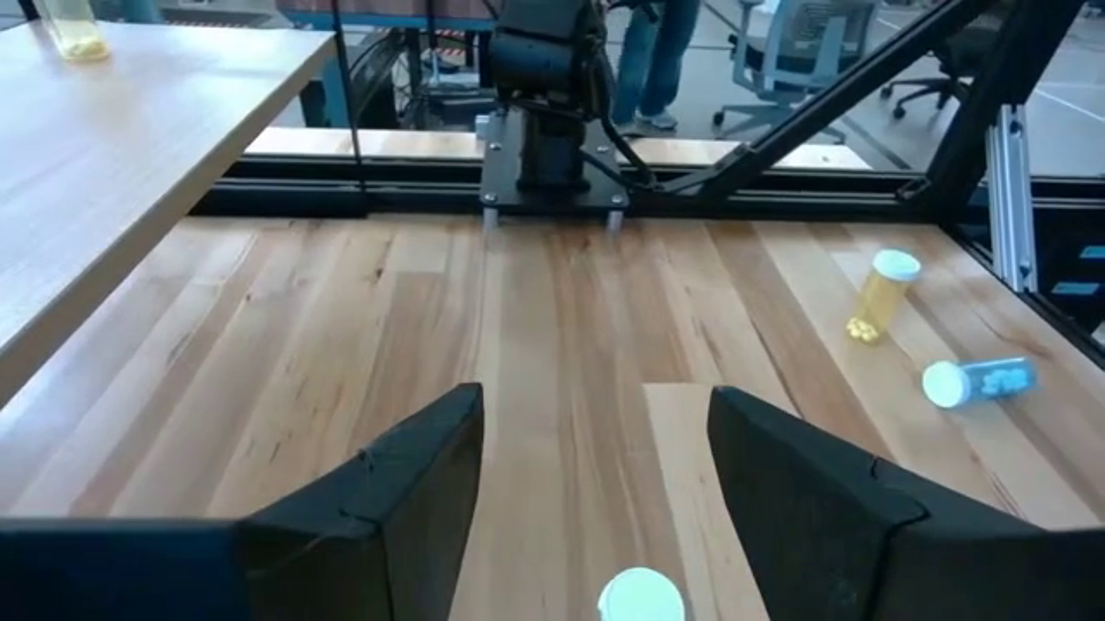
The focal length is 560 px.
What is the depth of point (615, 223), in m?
0.474
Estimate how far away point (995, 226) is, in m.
0.459
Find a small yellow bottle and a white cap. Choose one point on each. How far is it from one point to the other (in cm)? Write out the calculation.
Small yellow bottle: at (895, 268), depth: about 34.5 cm
White cap: at (631, 589), depth: about 18.3 cm
Difference in the image plane: about 22.1 cm
Depth difference = 34.5 - 18.3 = 16.2 cm
Straight-line distance = sqrt(difference in the image plane^2 + depth difference^2) = sqrt(22.1^2 + 16.2^2) = 27.4 cm
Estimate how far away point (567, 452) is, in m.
0.297
